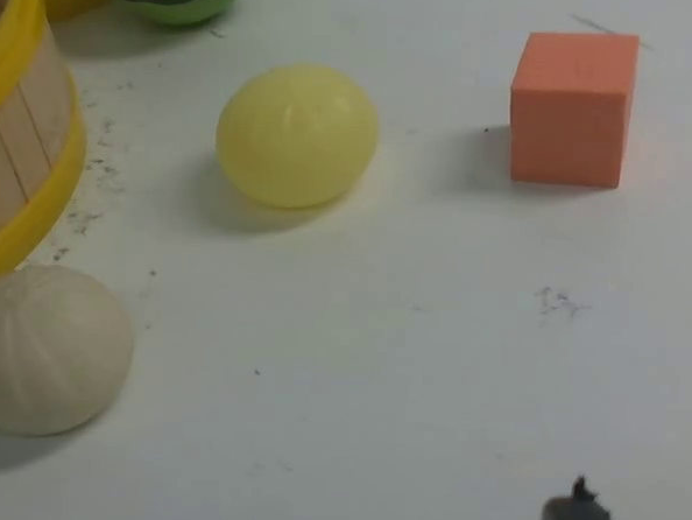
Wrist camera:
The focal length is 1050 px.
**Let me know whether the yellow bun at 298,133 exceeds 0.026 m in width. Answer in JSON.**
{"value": true}

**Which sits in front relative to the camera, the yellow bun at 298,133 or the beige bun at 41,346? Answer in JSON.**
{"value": "beige bun"}

